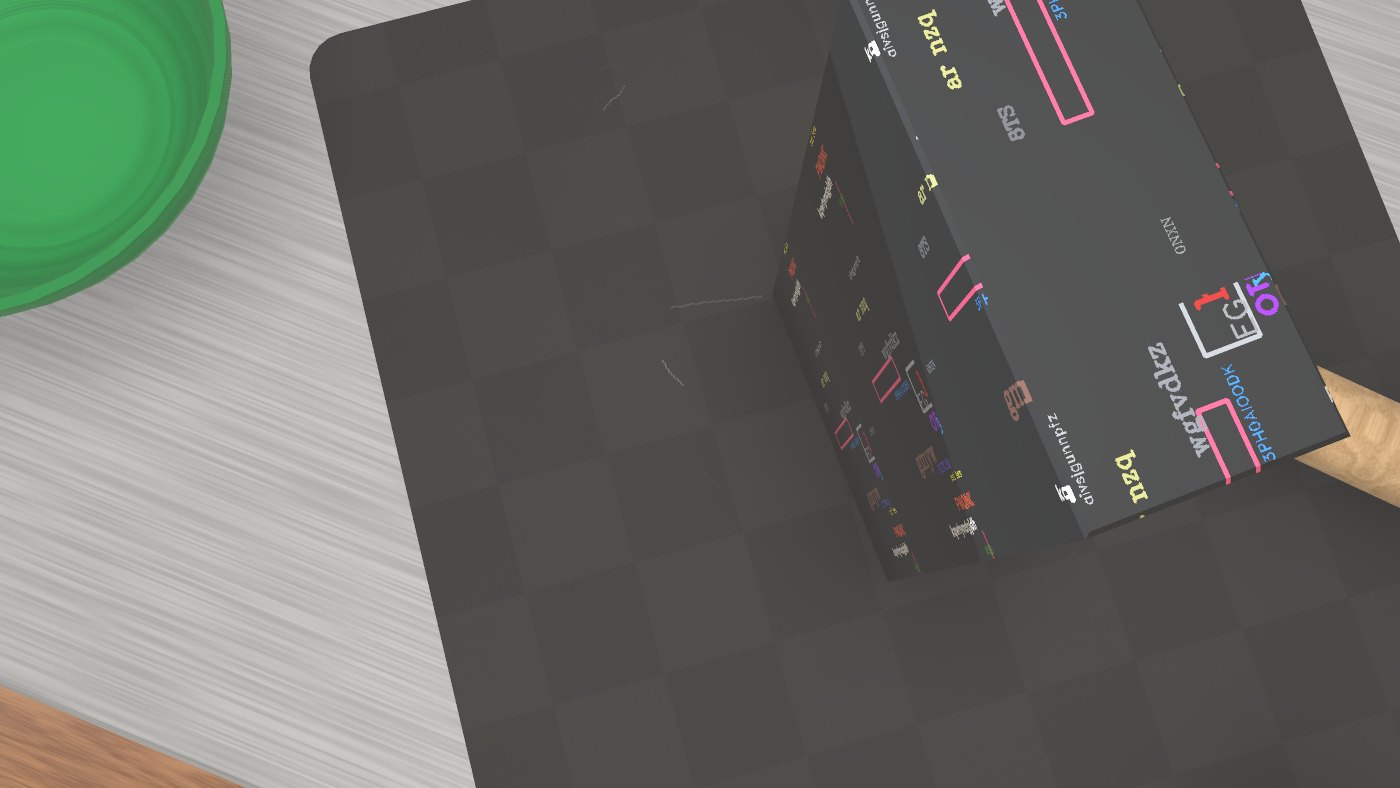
Query: What's the distance to the surface at (1213, 453) from the camera position (cm)?
Result: 16.0
Query: which is deeper the surface at (715, 249) or the surface at (1167, 424)
Result: surface at (715, 249)
Query: Kindly provide the distance between the surface at (715, 249) and the surface at (113, 222). Report lengths in cm.
Result: 17.1
Query: How far off is the surface at (1342, 387) from the surface at (817, 364) (cm)?
Result: 13.8
Query: Taking depth into account, what's the distance between the surface at (110, 470) and the surface at (1167, 424) (cm)?
Result: 28.3
